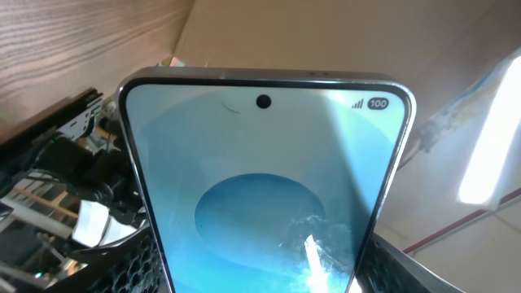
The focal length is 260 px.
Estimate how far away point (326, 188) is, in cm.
7.4
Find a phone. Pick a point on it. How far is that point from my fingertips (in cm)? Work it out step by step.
Where the fingertips would meet: pixel (258, 240), depth: about 9.5 cm
Phone: pixel (264, 146), depth: about 6.7 cm
Forward = object depth - fingertip depth = 6.7 - 9.5 = -2.8 cm
Right of the fingertips: about 0.2 cm
Down from the fingertips: about -3.4 cm
Straight-line distance = sqrt(forward^2 + right^2 + down^2) = sqrt((-2.8)^2 + 0.2^2 + (-3.4)^2) = 4.4 cm
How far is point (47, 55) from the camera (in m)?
0.345
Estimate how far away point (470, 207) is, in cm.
174.3
